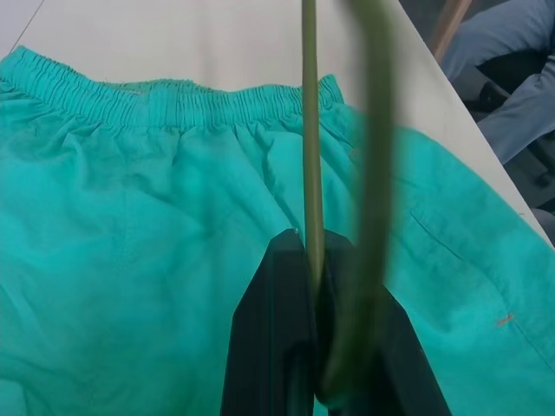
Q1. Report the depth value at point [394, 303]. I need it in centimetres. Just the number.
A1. 6.9

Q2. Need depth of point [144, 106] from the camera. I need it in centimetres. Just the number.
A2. 22.6

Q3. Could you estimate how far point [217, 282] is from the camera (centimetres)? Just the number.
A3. 17.1

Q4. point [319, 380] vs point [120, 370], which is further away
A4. point [120, 370]

